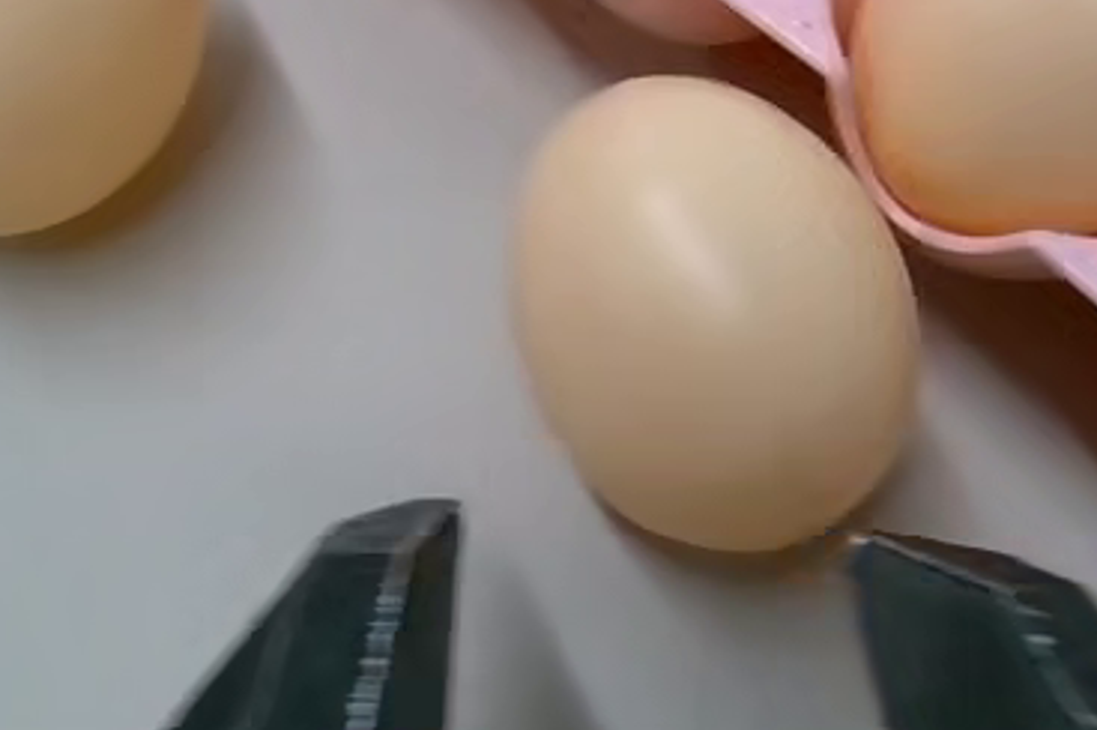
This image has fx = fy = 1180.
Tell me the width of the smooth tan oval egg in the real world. Around 1.5 inches.
